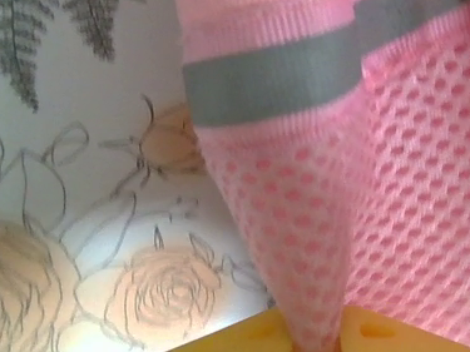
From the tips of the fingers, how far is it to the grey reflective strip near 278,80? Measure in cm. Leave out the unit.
5.0
